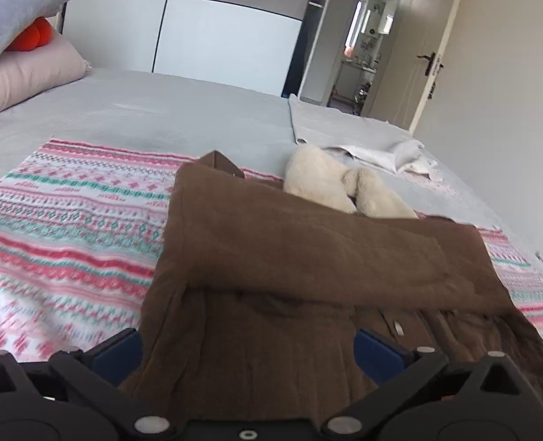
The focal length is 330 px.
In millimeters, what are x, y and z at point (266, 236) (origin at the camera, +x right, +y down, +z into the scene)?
(-5, 18, 371)

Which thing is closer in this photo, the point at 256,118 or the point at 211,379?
the point at 211,379

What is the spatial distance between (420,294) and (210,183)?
29.7 centimetres

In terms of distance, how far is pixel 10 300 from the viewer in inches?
8.65

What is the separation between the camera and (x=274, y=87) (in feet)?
6.745

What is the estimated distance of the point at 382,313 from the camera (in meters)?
0.343

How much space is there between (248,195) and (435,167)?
0.951 metres

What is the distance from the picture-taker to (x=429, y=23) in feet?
6.135

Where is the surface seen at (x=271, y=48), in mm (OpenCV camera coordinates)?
(15, -1110, 1907)

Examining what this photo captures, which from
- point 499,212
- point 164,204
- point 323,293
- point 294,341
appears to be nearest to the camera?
point 294,341

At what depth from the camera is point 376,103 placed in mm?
2630

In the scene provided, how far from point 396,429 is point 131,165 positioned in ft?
1.778

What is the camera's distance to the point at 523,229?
128.4 cm

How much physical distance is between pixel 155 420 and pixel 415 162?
0.989m

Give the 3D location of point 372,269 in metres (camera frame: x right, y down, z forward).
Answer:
(0.122, 0.057, 0.378)

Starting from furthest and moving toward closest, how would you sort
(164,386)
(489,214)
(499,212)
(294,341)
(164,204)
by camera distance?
(499,212), (489,214), (164,204), (294,341), (164,386)

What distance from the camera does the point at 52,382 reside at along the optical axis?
7.1 centimetres

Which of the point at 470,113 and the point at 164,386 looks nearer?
the point at 164,386

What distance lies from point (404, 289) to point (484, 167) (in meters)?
1.645

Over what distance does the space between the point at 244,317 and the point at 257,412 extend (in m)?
0.094

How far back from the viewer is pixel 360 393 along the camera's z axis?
239 millimetres

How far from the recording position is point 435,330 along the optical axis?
337 millimetres

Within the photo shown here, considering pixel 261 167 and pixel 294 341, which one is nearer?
pixel 294 341
